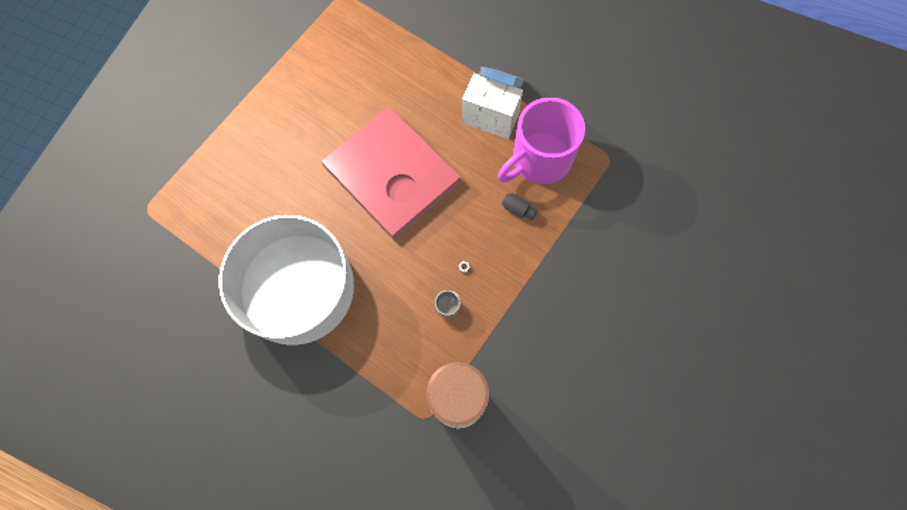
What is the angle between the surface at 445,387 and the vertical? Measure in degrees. approximately 90 deg
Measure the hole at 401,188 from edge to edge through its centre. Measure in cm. approximately 4.1 cm
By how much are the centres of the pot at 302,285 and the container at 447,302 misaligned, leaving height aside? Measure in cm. approximately 19.9 cm
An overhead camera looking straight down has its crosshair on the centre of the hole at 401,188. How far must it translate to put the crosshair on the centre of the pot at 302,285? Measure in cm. approximately 18.9 cm
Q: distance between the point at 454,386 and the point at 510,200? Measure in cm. approximately 27.7 cm
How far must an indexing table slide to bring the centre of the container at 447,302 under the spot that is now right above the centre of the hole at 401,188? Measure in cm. approximately 16.9 cm
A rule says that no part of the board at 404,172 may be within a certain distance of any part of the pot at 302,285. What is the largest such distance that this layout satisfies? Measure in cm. approximately 6.0 cm
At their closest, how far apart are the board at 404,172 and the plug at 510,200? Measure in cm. approximately 6.5 cm
